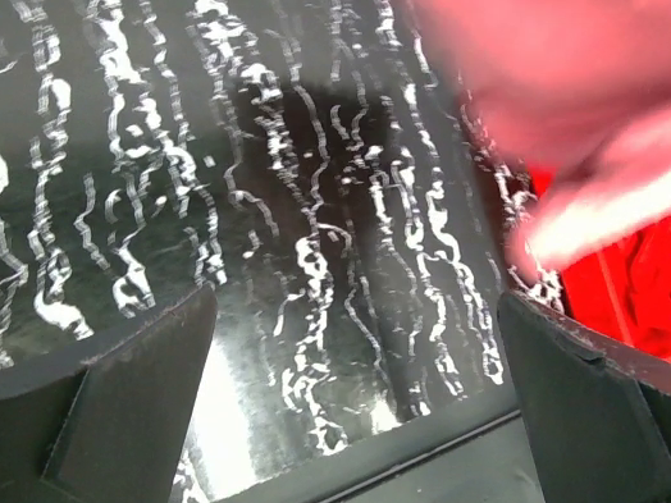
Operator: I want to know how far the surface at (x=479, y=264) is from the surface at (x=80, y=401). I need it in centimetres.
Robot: 54.6 centimetres.
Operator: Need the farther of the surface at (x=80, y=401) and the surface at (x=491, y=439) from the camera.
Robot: The surface at (x=491, y=439).
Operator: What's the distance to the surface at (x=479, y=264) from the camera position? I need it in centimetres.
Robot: 58.6 centimetres.
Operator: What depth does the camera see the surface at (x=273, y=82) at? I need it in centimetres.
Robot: 52.2 centimetres.
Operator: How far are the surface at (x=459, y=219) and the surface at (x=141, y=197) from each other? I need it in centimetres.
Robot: 34.8 centimetres.
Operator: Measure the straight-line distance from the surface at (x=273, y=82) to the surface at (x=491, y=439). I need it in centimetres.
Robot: 44.8 centimetres.
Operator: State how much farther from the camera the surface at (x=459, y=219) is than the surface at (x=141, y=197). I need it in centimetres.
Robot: 14.6 centimetres.
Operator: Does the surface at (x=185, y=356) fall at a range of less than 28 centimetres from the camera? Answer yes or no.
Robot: Yes.
